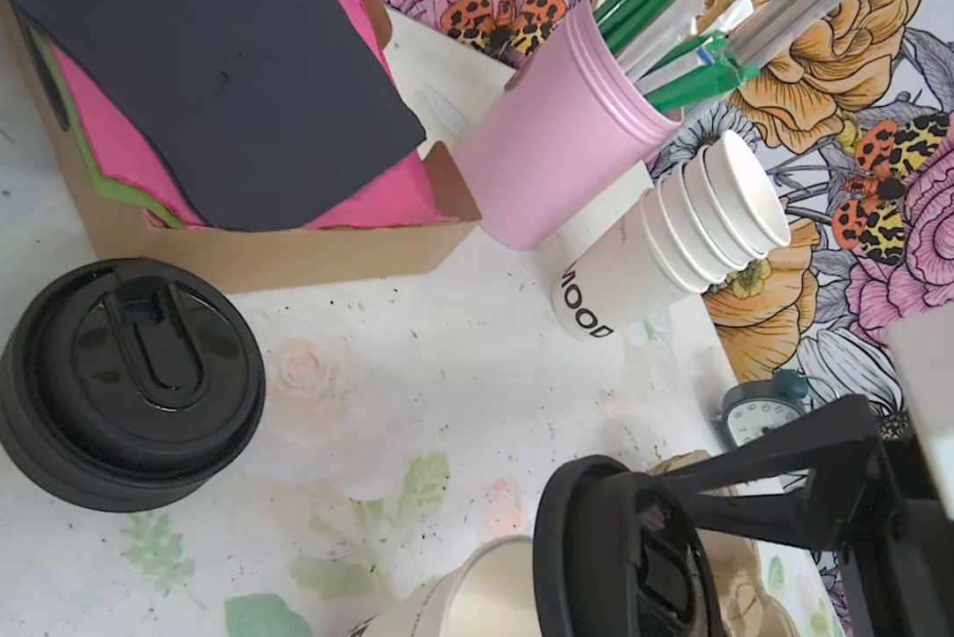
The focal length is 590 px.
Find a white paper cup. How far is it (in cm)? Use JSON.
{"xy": [619, 283], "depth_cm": 46.6}
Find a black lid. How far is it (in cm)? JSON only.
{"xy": [131, 367], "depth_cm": 21.1}
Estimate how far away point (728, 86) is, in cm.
37.1
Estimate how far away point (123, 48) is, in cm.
25.0
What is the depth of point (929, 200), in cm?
67.8
